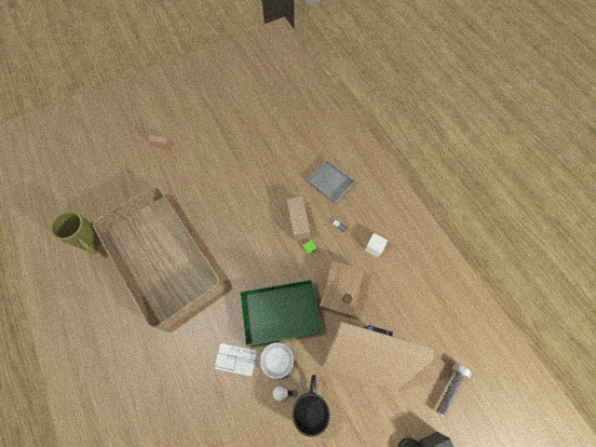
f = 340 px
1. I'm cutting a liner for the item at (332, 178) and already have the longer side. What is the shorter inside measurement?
Approx. 8.0 centimetres
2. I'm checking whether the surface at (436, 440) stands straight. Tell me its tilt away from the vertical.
Approx. 1 deg
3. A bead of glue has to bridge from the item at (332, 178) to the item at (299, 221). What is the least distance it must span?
Approx. 5.8 centimetres
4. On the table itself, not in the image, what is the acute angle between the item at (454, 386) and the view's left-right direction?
Approx. 53 deg
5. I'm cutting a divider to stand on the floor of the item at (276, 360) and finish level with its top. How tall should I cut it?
Approx. 2.1 centimetres
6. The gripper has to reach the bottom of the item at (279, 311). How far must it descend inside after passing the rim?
Approx. 3.2 centimetres
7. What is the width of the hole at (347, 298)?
Approx. 2.4 centimetres
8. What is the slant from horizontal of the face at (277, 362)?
Approx. 0 deg
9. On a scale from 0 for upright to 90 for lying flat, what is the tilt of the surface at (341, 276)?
Approx. 90 deg
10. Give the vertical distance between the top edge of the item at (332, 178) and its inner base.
Approx. 1.5 centimetres
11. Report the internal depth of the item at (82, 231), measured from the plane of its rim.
Approx. 9.4 centimetres
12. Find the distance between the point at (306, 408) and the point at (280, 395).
Approx. 6.5 centimetres
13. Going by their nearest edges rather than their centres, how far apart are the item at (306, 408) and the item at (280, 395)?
Approx. 0.9 centimetres
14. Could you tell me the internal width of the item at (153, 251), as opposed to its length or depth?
Approx. 17.4 centimetres
